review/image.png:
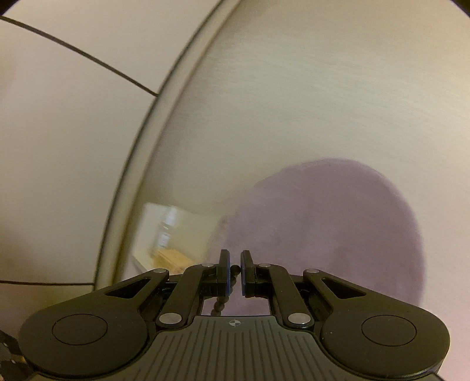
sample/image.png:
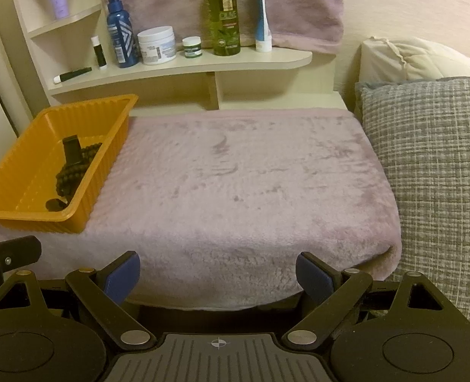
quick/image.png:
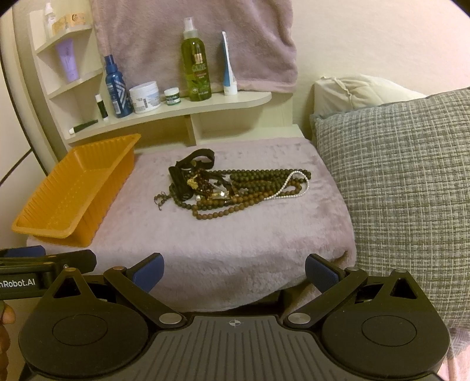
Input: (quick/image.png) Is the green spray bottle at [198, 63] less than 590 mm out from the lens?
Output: yes
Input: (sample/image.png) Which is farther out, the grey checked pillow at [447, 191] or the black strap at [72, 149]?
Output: the black strap
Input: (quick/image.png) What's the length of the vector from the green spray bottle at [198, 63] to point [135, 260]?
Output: about 367 mm
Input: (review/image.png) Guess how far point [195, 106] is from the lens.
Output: about 551 mm
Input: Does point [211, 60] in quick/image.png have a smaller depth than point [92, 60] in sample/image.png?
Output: yes
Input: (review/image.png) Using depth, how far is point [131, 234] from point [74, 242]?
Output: about 185 mm
